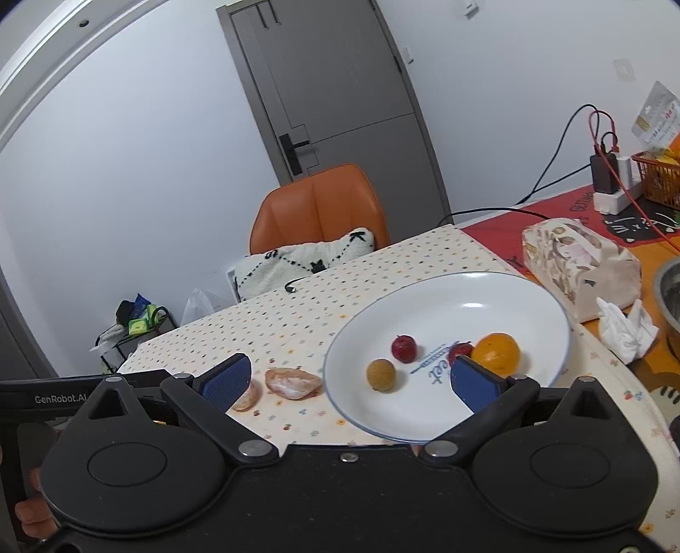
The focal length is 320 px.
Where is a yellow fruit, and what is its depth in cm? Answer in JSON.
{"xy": [381, 373], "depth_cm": 25.2}
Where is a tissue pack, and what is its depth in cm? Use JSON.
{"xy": [579, 266], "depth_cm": 22.4}
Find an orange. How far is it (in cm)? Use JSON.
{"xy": [497, 352], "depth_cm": 20.7}
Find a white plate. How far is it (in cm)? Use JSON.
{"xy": [445, 309], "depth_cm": 31.6}
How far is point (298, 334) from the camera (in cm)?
41.1
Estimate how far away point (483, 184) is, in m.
1.29
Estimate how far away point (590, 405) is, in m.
0.07
